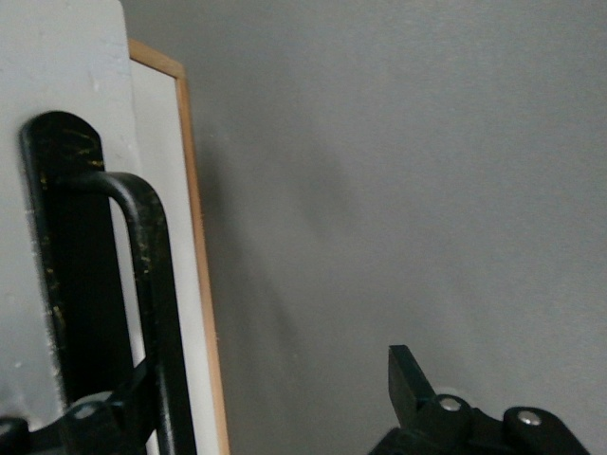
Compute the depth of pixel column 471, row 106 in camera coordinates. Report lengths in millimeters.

roughly 233 millimeters

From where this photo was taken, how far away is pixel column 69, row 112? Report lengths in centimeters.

roughly 13.7 centimeters

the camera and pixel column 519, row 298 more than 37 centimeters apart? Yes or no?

no

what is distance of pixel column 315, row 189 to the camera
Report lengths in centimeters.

roughly 26.8 centimeters

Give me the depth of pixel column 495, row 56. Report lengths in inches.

roughly 8.9 inches

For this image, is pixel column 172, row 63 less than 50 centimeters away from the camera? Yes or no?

yes

